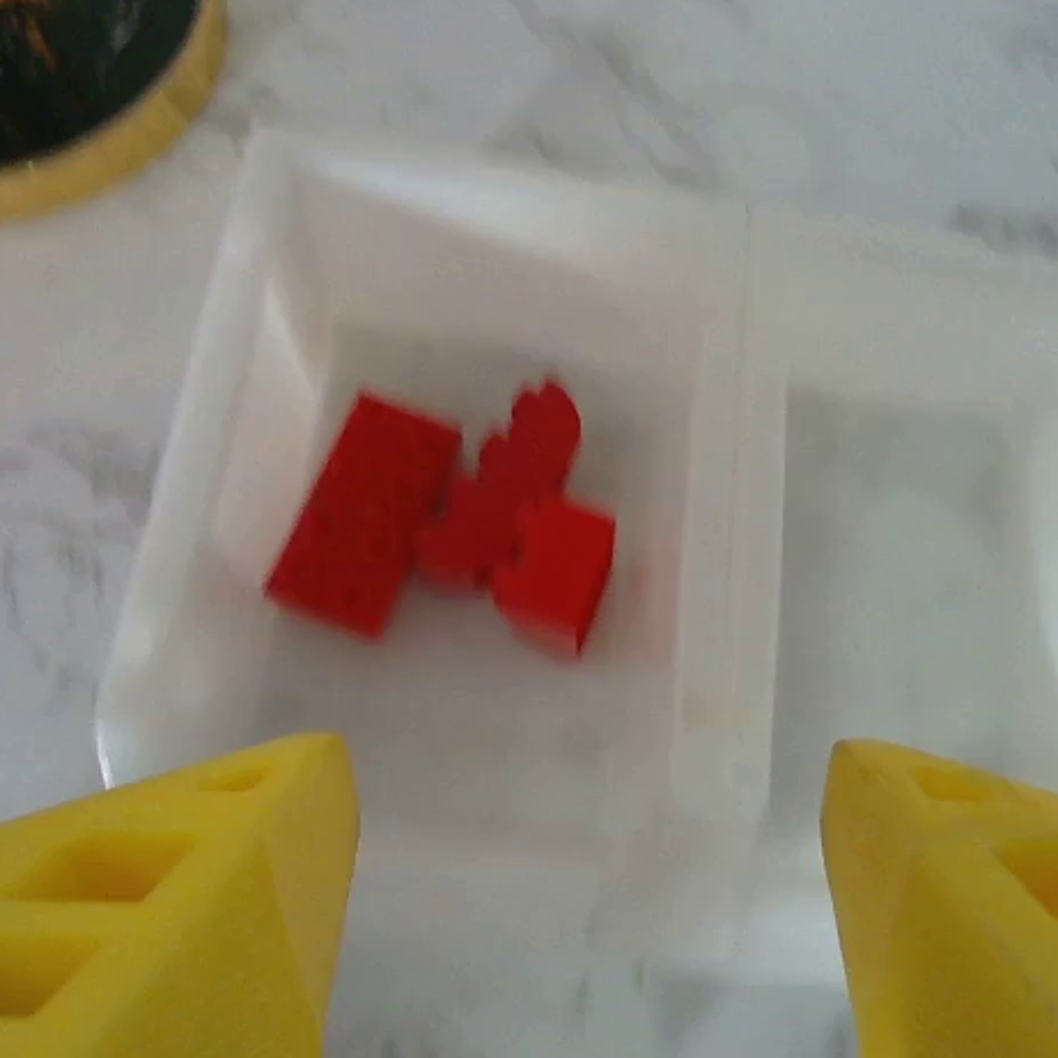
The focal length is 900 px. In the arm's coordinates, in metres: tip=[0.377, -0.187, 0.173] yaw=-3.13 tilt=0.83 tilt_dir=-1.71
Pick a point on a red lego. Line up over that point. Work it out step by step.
Red lego: pixel (343, 570)
Going straight down, the gripper lands at: (497, 780)
Error right in the image ≈ -0.044 m
Error up in the image ≈ 0.053 m
Image right, in the arm's axes = (cos(yaw), sin(yaw)) = (cos(-3.13), sin(-3.13)) = (-1.000, -0.012)
Image up, in the arm's axes = (-sin(yaw), cos(yaw)) = (0.012, -1.000)
Move = error right × image right + error up × image up = -0.044 × (-1.000, -0.012) + 0.053 × (0.012, -1.000) = (0.045, -0.052) m
Target = tip + move = (0.377, -0.187) + (0.045, -0.052) = (0.422, -0.239) m
Distance to move = √(0.045² + (-0.052)²) = 0.069 m
Already lined up (within 0.02 m)? 0.069 ≥ 0.02, so no
